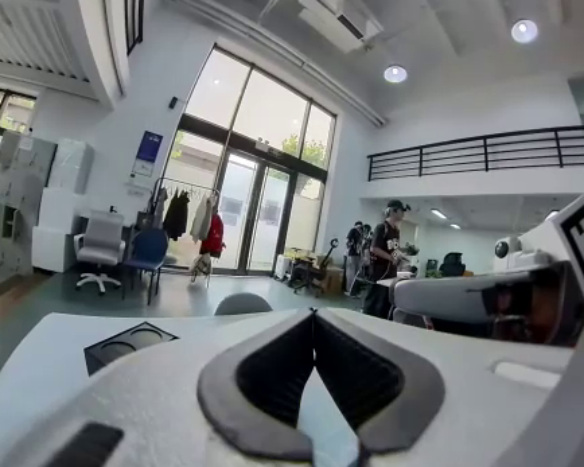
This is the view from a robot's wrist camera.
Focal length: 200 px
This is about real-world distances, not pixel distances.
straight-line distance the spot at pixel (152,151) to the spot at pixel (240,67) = 2.64 metres.
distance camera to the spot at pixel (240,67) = 3.52 metres.
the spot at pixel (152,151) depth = 2.75 metres.
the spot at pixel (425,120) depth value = 3.95 metres.
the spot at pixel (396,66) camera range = 3.24 metres.
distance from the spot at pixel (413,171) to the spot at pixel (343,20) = 3.65 metres.
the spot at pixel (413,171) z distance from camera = 4.30 metres.
